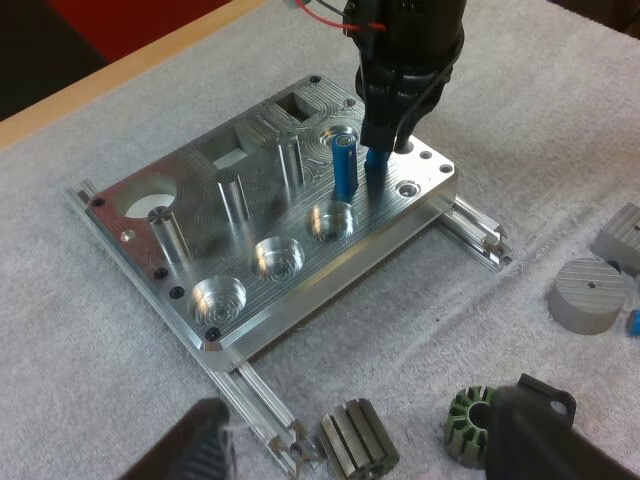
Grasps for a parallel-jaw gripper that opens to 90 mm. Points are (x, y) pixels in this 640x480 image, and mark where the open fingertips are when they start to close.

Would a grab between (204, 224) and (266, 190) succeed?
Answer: Yes

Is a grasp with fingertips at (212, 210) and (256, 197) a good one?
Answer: Yes

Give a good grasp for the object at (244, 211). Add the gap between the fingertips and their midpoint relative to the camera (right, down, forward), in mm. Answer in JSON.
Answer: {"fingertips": [[210, 211], [259, 198]], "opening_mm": 37, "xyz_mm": [-74, -35, 456]}

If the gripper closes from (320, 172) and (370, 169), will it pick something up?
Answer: Yes

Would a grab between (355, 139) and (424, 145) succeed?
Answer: No

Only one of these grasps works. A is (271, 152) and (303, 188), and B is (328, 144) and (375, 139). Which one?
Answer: A

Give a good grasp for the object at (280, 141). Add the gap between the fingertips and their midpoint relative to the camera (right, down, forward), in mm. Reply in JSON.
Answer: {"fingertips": [[267, 171], [315, 164]], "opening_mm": 38, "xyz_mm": [-33, -65, 474]}

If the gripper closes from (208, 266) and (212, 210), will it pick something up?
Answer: No

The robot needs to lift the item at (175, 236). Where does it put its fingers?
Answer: [[131, 241], [212, 243]]

